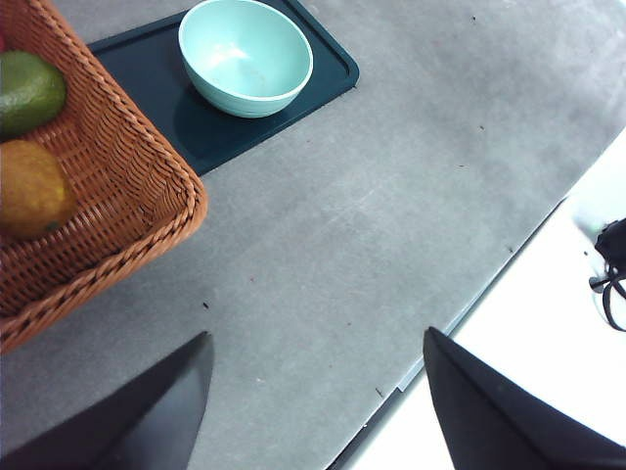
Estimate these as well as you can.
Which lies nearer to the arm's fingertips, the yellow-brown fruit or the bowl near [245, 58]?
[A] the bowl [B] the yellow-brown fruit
B
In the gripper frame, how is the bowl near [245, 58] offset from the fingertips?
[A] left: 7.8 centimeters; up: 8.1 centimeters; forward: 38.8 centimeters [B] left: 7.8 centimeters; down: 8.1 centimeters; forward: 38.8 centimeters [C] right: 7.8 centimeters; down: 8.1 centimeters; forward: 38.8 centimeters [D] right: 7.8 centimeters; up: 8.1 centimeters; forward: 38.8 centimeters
A
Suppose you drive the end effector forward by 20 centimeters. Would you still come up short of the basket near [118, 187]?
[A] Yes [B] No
A
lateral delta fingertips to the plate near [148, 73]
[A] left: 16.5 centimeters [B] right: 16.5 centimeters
A
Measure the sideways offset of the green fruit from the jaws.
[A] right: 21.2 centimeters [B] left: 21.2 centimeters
B
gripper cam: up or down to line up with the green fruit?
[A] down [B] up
B
